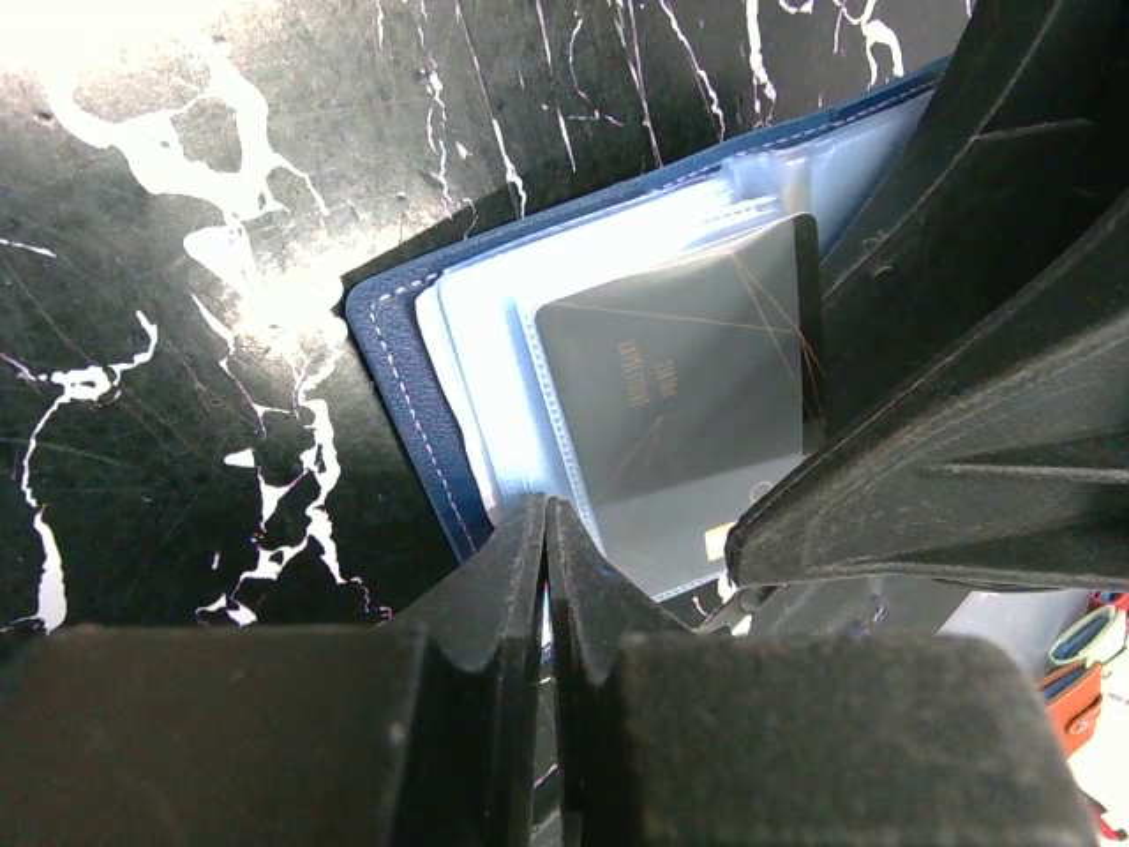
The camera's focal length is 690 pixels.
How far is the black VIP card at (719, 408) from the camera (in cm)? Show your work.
Actual span ≈ 5.3 cm
Edges: (577, 459), (817, 374)
Span in the image = √((817 − 577)² + (459 − 374)²) = 255 px
Distance from the camera = focal length × actual span / span in the image = 690 × 5.3 / 255 = 14.3 cm
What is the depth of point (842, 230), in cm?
14.3
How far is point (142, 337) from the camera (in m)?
0.102
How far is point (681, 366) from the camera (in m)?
0.137
